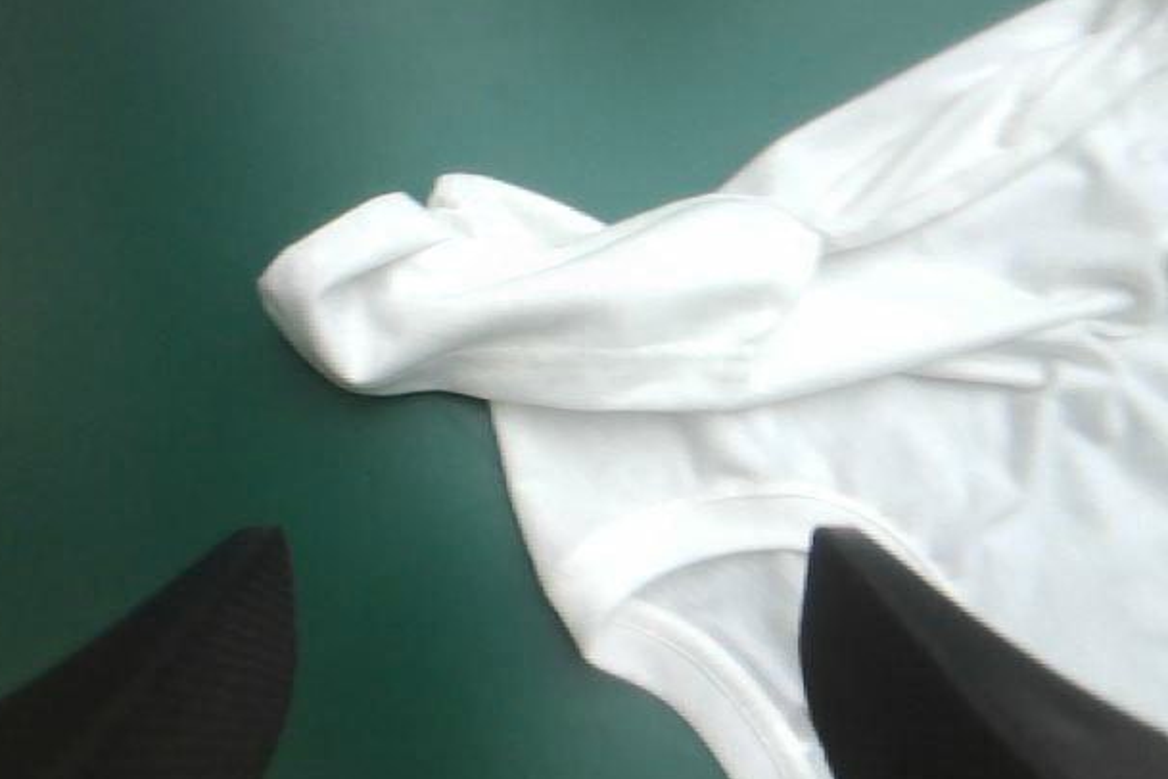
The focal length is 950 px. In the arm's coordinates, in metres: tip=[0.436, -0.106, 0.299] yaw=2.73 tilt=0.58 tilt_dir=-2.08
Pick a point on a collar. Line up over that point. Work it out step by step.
Collar: at (708, 545)
Going straight down, the gripper lands at: (517, 569)
Gap right in the image: about 0.066 m
Gap up in the image: about 0.006 m
Image right, in the arm's axes = (cos(yaw), sin(yaw)) = (cos(2.73), sin(2.73)) = (-0.916, 0.400)
Image up, in the arm's axes = (-sin(yaw), cos(yaw)) = (-0.400, -0.916)
Move = gap right * image right + gap up * image up = 0.066 * (-0.916, 0.400) + 0.006 * (-0.400, -0.916) = (-0.063, 0.021) m
New position = tip + move = (0.436, -0.106) + (-0.063, 0.021) = (0.373, -0.085) m
Distance to move = sqrt((-0.063)^2 + 0.021^2) = 0.066 m
Lined up to begin with (within 0.02 m)? 0.066 >= 0.02, so no
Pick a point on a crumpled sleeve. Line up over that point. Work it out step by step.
Crumpled sleeve: at (516, 298)
Going straight down, the gripper lands at: (517, 569)
Gap right in the image: about 0.002 m
Gap up in the image: about 0.089 m
Image right, in the arm's axes = (cos(yaw), sin(yaw)) = (cos(2.73), sin(2.73)) = (-0.916, 0.400)
Image up, in the arm's axes = (-sin(yaw), cos(yaw)) = (-0.400, -0.916)
Move = gap right * image right + gap up * image up = 0.002 * (-0.916, 0.400) + 0.089 * (-0.400, -0.916) = (-0.037, -0.081) m
New position = tip + move = (0.436, -0.106) + (-0.037, -0.081) = (0.399, -0.187) m
Distance to move = sqrt((-0.037)^2 + (-0.081)^2) = 0.089 m
Lined up to begin with (within 0.02 m)? 0.089 >= 0.02, so no
